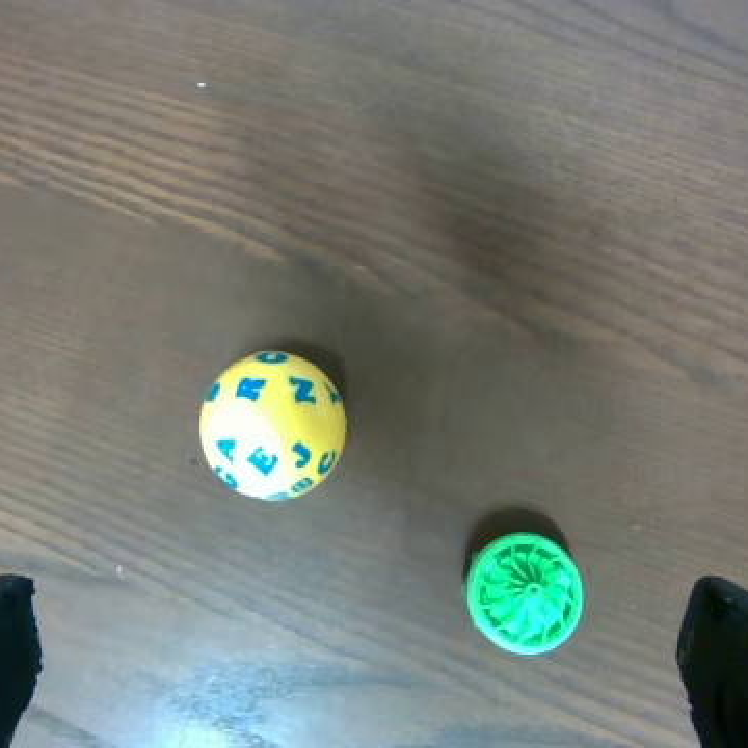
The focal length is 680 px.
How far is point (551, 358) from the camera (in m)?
0.355
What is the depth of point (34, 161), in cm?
38.2
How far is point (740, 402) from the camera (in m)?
0.350
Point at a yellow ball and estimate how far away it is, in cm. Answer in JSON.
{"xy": [273, 408], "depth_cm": 28.1}
